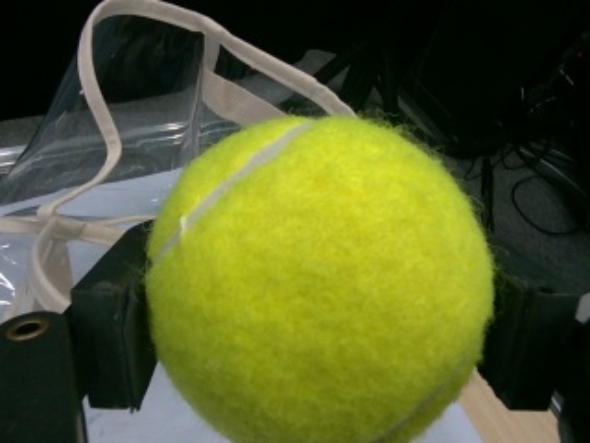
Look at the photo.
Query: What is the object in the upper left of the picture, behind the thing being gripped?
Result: It is a clear plastic bag with pale fabric trim.
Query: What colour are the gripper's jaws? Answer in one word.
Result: Black
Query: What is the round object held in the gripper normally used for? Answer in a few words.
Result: Playing tennis
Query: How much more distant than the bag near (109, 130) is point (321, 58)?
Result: 122.4 centimetres.
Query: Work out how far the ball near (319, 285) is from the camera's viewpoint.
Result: 6.1 centimetres.
